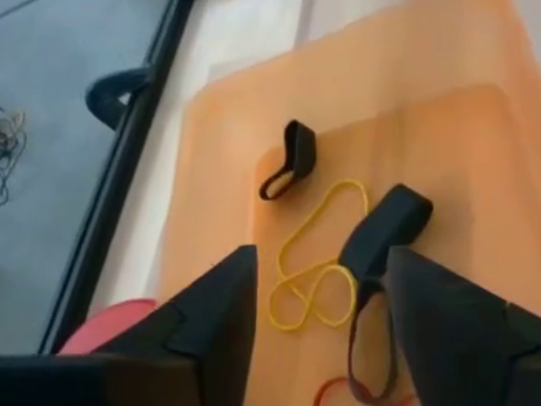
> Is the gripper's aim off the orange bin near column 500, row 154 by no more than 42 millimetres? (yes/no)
no
